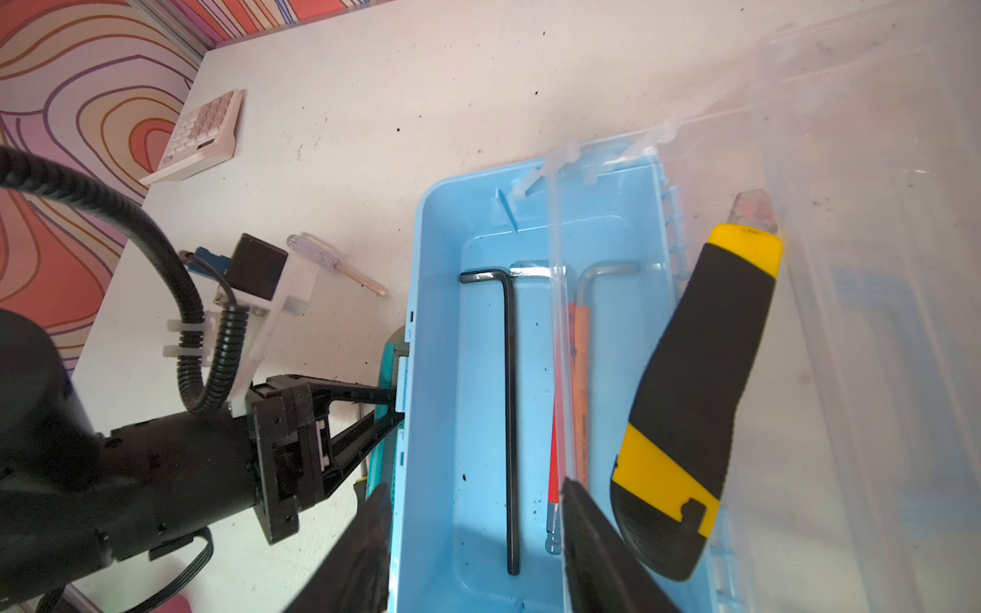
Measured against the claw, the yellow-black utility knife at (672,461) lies right.
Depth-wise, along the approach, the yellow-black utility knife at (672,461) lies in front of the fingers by 3.5 cm.
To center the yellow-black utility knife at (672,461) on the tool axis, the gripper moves 8.3 cm right and 2.8 cm down.
